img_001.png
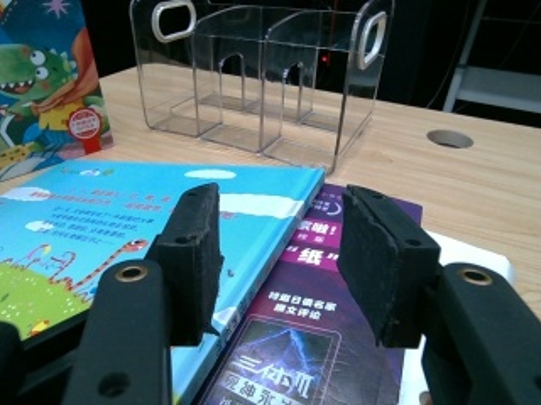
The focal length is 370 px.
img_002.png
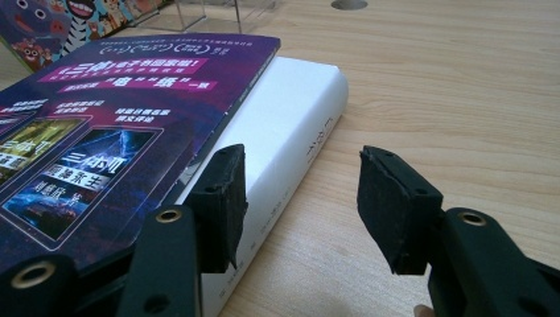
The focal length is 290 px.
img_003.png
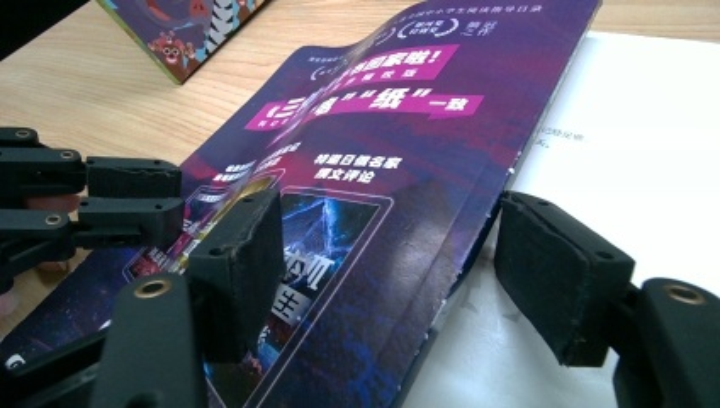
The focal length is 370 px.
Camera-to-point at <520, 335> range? 0.094 m
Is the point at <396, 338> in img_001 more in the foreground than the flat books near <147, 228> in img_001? yes
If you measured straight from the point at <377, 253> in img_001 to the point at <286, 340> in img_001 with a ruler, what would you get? 0.090 m
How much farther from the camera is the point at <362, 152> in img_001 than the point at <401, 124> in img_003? 0.276 m
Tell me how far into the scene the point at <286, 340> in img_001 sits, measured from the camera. 0.158 m
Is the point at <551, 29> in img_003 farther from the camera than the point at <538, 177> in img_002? no
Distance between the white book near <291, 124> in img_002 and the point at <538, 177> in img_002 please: 0.149 m
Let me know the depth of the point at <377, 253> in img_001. 0.084 m
